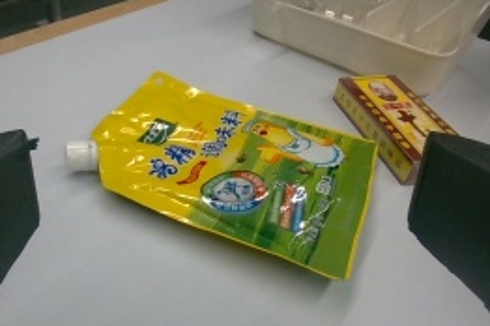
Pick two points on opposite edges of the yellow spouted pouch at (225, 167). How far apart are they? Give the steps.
True size ≈ 20.1 cm
Endpoints: (98, 125), (366, 215)
Apparent size = √((366 - 98)² + (215 - 125)²) = 283 px
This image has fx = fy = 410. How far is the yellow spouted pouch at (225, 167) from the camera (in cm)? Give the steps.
Distance = focal length · true size / apparent size = 410 · 20.1 / 283 = 29.1 cm
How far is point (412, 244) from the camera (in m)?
0.262
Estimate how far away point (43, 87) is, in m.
0.370
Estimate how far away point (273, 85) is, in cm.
40.1
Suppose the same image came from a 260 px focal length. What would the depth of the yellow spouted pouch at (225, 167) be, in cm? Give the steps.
Distance = focal length · true size / apparent size = 260 · 20.1 / 283 = 18.5 cm
